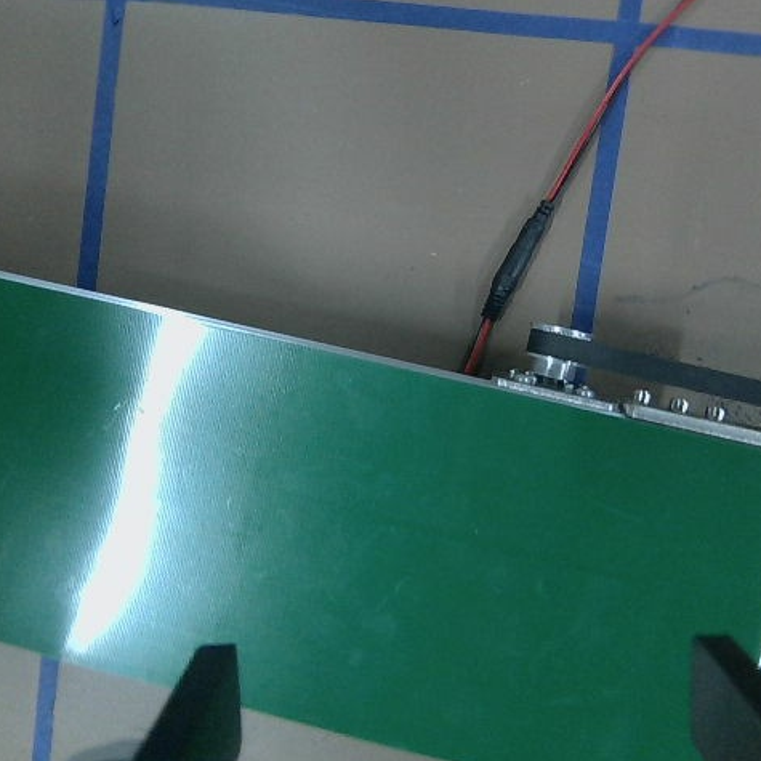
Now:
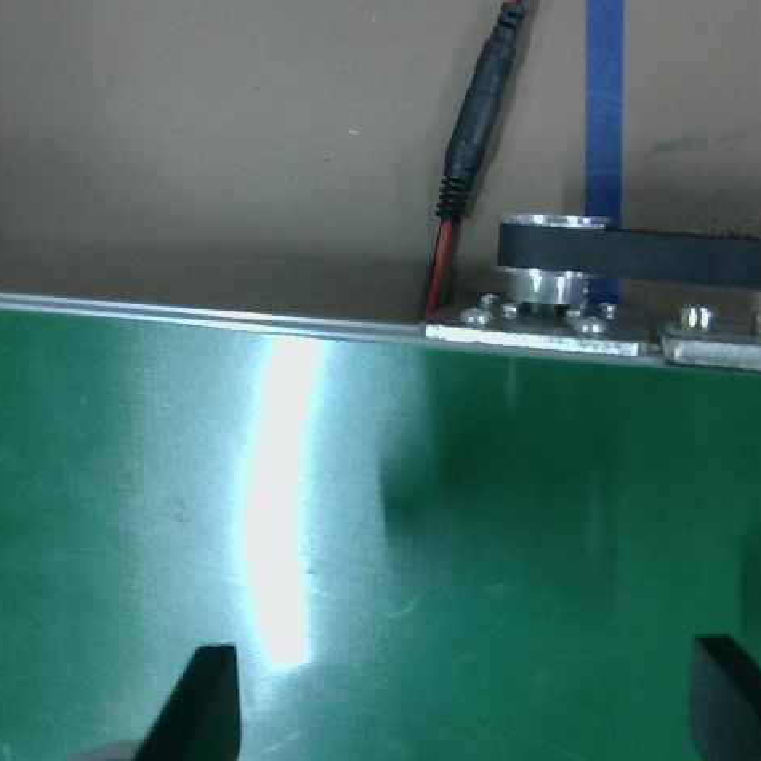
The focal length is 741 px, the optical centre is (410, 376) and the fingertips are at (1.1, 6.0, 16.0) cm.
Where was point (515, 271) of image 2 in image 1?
[537, 356]
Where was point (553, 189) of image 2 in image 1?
[554, 311]
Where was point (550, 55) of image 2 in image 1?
[562, 234]
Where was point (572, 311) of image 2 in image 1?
[567, 384]
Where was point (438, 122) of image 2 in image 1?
[489, 259]
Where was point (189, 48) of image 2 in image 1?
[332, 181]
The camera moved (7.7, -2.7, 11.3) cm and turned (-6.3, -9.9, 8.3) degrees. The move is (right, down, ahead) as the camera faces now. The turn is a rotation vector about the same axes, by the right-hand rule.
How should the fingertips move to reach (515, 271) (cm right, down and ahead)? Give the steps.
In image 1: (537, 356)
Lens distortion: small
Without the rotation = (537, 356) rotated by (6.3, 9.9, -8.3) degrees = (665, 242)
Disparity in x = 665 − 515 = 150 px
Pixels from centre = 665 − 410 = 255 px
Depth = (focal length × move right − pixels from centre × move ahead) ÷ disparity = (741 × 7.7 − 255 × 11.3) ÷ 150 = (5705.7 − 2881.5) ÷ 150 = 2824.2 ÷ 150 = 18.8 cm
Right of the camera = (x − centre x) × depth ÷ focal length = (515 − 410) × 18.8 ÷ 741 = 2.7 cm
Down from the camera = (y − centre y) × depth ÷ focal length = (271 − 376) × 18.8 ÷ 741 = -2.7 cm
Offset = (right, down, depth) − fingertips = (2.7, -2.7, 18.8) − (1.1, 6.0, 16.0) = (1.6, -8.7, 2.8) cm
If I closed now, would that point be between the fingertips? no
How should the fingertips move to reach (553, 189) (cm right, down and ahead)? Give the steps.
In image 1: (554, 311)
Lens distortion: small
Without the rotation = (554, 311) rotated by (6.3, 9.9, -8.3) degrees = (678, 191)
Disparity in x = 678 − 553 = 125 px
Pixels from centre = 678 − 410 = 268 px
Depth = (focal length × move right − pixels from centre × move ahead) ÷ disparity = (741 × 7.7 − 268 × 11.3) ÷ 125 = (5705.7 − 3028.4) ÷ 125 = 2677.3 ÷ 125 = 21.4 cm
Right of the camera = (x − centre x) × depth ÷ focal length = (553 − 410) × 21.4 ÷ 741 = 4.1 cm
Down from the camera = (y − centre y) × depth ÷ focal length = (189 − 376) × 21.4 ÷ 741 = -5.4 cm
Offset = (right, down, depth) − fingertips = (4.1, -5.4, 21.4) − (1.1, 6.0, 16.0) = (3.0, -11.4, 5.4) cm
If I closed now, would that point be between the fingertips? no
